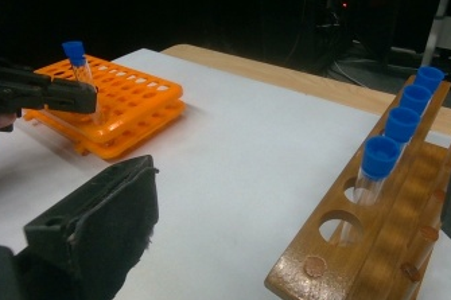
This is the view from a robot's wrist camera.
Teleop here, how wide is the blue cap at (381, 155) so I can set the jaws? Give it in centimetres.
=> 1.4 centimeters.
how far apart the wooden tube rack at (329, 275) and the orange rack at (139, 102)
Give it in centimetres.
=> 30.5 centimeters.
What's the real length of the blue cap at (381, 155), longest dimension? Give it in centimetres.
=> 2.0 centimeters.
